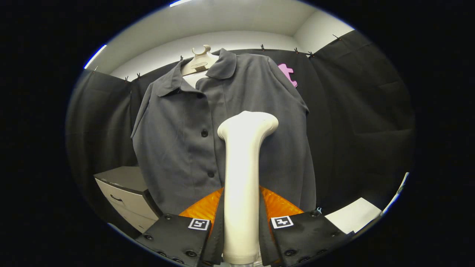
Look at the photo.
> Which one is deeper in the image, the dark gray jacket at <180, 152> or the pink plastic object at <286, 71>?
Seen from the camera, of the pink plastic object at <286, 71> and the dark gray jacket at <180, 152> the further one is the pink plastic object.
